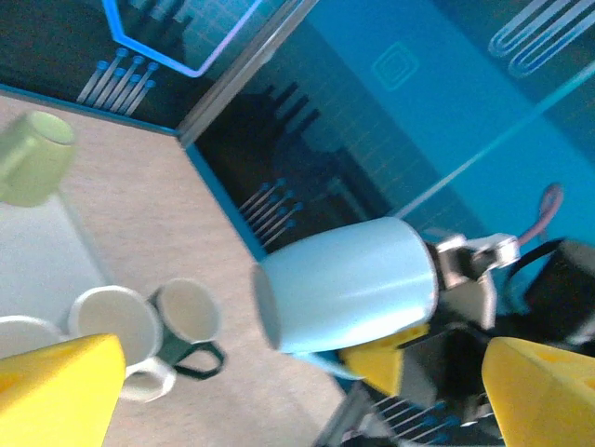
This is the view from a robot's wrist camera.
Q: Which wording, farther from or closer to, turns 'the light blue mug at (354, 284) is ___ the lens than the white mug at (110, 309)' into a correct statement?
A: closer to
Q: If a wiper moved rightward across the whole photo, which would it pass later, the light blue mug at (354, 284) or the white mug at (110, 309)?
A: the light blue mug
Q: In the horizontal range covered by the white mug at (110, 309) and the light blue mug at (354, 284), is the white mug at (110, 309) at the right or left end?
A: left
